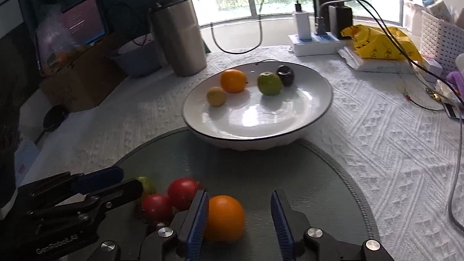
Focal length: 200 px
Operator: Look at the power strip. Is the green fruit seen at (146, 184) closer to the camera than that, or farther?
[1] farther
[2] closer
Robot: [2] closer
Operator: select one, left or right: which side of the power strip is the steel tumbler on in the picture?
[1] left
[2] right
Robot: [1] left
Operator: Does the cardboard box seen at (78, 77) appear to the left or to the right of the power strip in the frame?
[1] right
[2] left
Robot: [2] left
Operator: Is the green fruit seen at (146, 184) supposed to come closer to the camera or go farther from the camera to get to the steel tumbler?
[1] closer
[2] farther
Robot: [2] farther
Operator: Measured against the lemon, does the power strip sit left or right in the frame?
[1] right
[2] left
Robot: [1] right
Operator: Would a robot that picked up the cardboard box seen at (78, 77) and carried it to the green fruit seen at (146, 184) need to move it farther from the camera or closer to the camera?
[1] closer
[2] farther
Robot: [1] closer
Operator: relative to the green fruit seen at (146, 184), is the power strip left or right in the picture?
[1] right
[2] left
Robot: [1] right
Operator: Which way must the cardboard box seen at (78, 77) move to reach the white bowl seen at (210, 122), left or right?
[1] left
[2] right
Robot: [2] right
